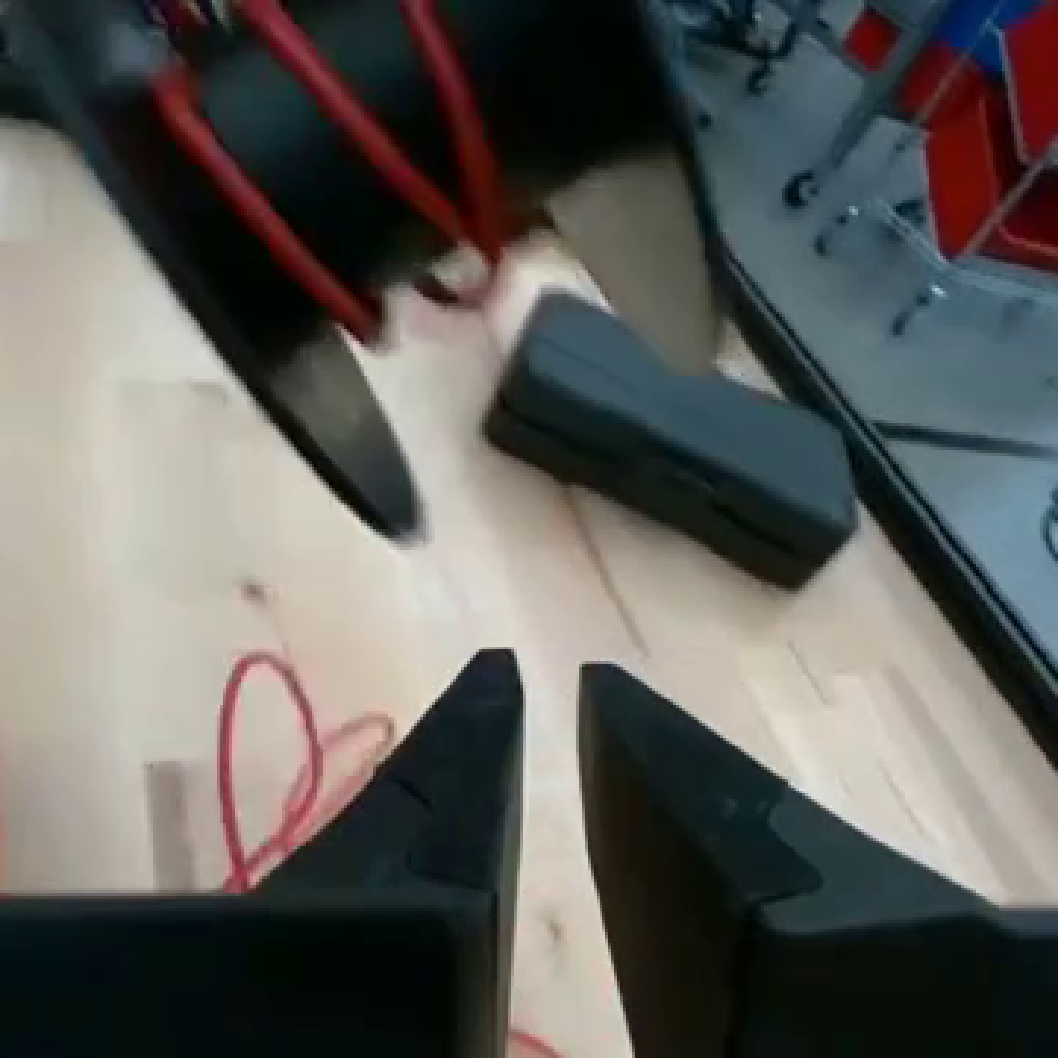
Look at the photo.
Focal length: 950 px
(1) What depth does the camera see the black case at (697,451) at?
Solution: ~38 cm
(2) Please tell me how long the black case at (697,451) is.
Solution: ~15 cm
